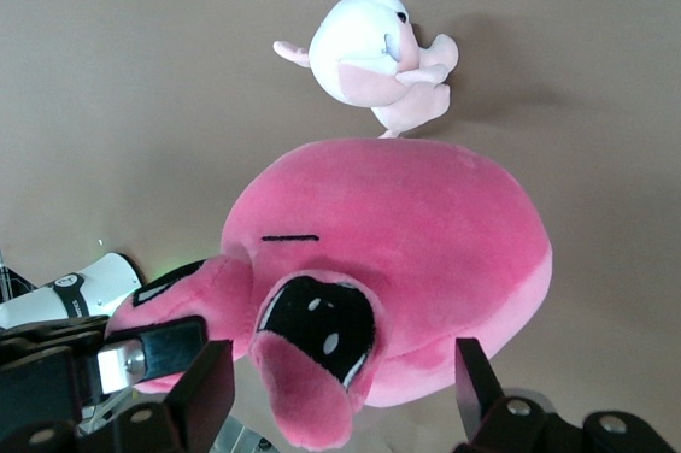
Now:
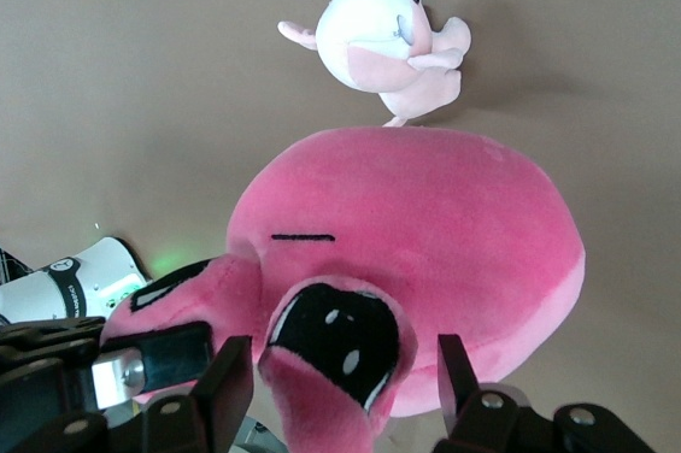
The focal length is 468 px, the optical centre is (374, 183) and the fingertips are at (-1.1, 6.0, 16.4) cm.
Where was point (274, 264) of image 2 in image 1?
[263, 263]
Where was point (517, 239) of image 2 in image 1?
[486, 237]
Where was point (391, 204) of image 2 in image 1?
[370, 206]
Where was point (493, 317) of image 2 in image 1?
[463, 307]
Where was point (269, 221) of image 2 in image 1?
[259, 224]
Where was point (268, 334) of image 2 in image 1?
[257, 323]
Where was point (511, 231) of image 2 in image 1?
[480, 230]
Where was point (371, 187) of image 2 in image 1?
[353, 191]
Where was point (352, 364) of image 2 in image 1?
[332, 345]
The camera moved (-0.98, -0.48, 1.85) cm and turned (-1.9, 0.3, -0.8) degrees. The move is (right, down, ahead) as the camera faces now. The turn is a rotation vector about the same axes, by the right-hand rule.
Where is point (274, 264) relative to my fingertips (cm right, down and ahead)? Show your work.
Match in image 1: (263, 263)
Lens distortion: small
With the camera's turn undone = (263, 263) rotated by (1.9, -0.3, 0.8) degrees = (260, 246)
Shift in y = 246 - 264 = -18 px
Pixels from centre = 246 - 183 = 63 px
Depth = (focal length × move down - pixels from centre × move ahead) / shift = (468 × (-0.48) - 63 × 1.85) / (-18) = (-224.64 - 116.55) / (-18) = -341.19 / (-18) = 19.0 cm
Right of the camera = (x - centre x) × depth / focal length = (274 - 374) × 19.0 / 468 = -4.1 cm
Down from the camera = (y - centre y) × depth / focal length = (264 - 183) × 19.0 / 468 = 3.3 cm
From the fingertips = (right, down, depth) - fingertips = (-4.1, 3.3, 19.0) - (-1.1, 6.0, 16.4) = (-3.0, -2.7, 2.6) cm
Would closing now pinch that exact spot? no
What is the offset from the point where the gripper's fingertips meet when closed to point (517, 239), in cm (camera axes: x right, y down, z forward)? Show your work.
Match in image 1: (486, 237)
Lens distortion: small
With the camera's turn undone = (486, 237) rotated by (1.9, -0.3, 0.8) degrees = (482, 223)
Shift in x = 482 - 517 = -35 px
Pixels from centre = 482 - 374 = 108 px
Depth = (focal length × move right - pixels from centre × move ahead) / shift = (468 × (-0.98) - 108 × 1.85) / (-35) = (-458.64 - 199.8) / (-35) = -658.44 / (-35) = 18.8 cm
Right of the camera = (x - centre x) × depth / focal length = (517 - 374) × 18.8 / 468 = 5.7 cm
Down from the camera = (y - centre y) × depth / focal length = (239 - 183) × 18.8 / 468 = 2.2 cm
From the fingertips = (right, down, depth) - fingertips = (5.7, 2.2, 18.8) - (-1.1, 6.0, 16.4) = (6.8, -3.8, 2.4) cm
Would closing now pinch that exact spot? no
